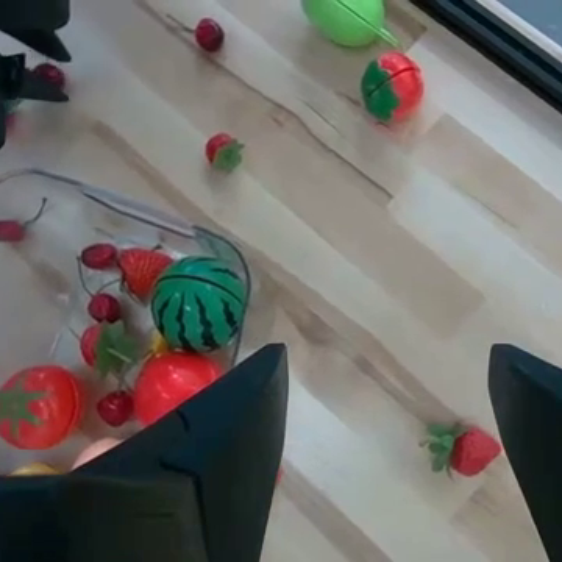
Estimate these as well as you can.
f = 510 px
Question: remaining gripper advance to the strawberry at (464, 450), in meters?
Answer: 0.165 meters

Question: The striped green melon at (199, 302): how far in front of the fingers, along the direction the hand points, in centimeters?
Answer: 18.7 centimeters

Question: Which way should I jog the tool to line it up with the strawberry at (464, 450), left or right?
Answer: right

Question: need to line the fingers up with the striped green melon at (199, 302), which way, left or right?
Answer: left

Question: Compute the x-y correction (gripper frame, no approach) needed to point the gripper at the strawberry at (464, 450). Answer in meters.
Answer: right 0.059 meters, down 0.157 meters

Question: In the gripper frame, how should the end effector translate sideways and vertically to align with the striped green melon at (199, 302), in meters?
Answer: left 0.104 meters, down 0.066 meters

